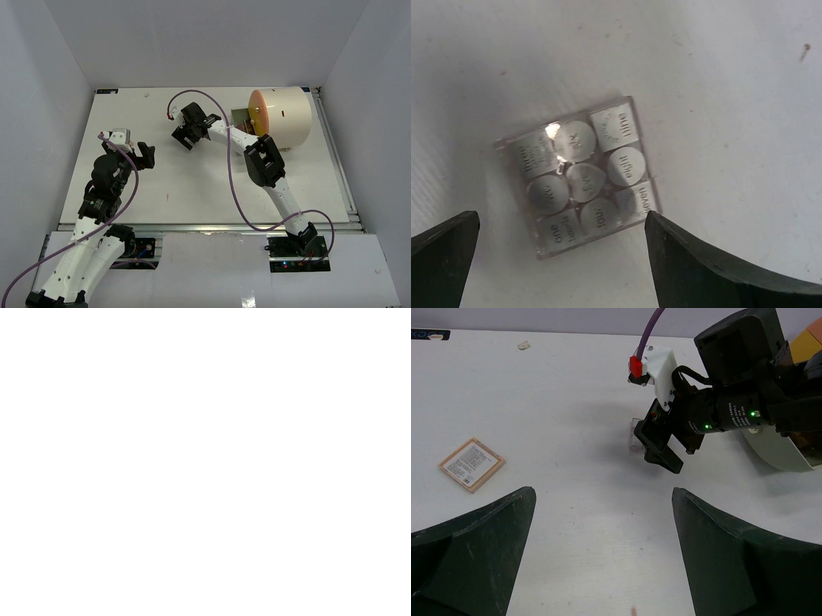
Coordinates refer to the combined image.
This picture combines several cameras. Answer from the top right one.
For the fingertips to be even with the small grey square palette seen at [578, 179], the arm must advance 2.0 cm.
